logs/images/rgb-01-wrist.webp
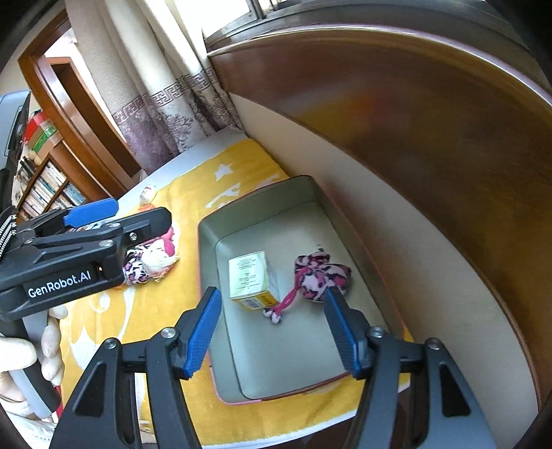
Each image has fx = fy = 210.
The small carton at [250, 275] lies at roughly 0.226 meters from the camera.
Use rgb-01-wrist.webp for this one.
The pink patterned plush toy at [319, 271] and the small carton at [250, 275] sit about 0.074 meters from each other.
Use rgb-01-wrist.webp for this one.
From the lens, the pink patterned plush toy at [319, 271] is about 0.206 meters away.
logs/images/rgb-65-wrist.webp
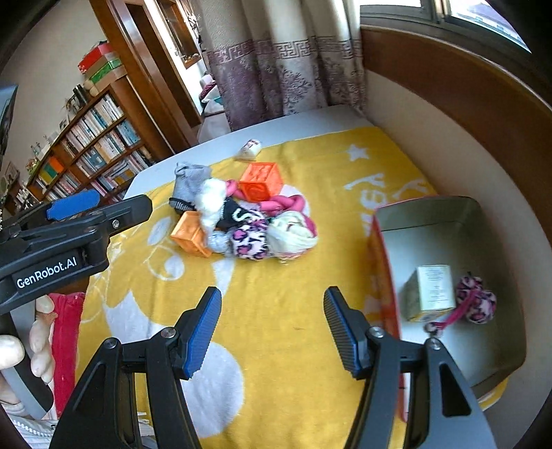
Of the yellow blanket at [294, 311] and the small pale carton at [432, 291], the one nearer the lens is the small pale carton.
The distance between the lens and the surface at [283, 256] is 0.269 meters.
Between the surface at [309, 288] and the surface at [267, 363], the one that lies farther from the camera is the surface at [309, 288].
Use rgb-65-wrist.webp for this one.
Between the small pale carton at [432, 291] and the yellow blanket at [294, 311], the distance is 0.161 meters.
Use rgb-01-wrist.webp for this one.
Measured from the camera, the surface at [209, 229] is 0.303 meters away.
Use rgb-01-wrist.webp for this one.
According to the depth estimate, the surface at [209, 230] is 0.304 meters from the camera.
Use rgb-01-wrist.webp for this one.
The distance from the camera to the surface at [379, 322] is 0.190 meters.
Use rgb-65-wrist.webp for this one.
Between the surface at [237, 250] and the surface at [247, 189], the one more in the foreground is the surface at [237, 250].
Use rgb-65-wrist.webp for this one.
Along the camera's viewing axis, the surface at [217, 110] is 2.547 meters out.
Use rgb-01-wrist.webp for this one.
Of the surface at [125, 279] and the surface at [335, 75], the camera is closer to the surface at [335, 75].
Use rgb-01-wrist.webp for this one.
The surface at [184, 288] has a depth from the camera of 0.301 meters.
